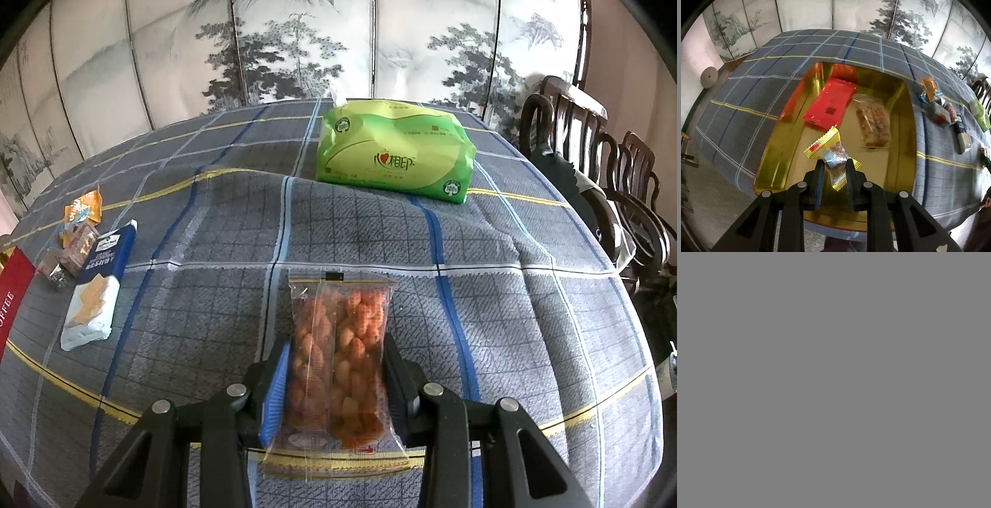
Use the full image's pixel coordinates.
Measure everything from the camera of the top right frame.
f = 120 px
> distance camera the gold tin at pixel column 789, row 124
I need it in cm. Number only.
16.7
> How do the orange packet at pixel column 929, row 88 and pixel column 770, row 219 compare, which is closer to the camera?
pixel column 770, row 219
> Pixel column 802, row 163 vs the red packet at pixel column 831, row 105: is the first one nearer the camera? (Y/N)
Y
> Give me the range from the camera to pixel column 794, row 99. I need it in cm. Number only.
16.1
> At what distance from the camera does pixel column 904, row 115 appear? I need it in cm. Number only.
17.1
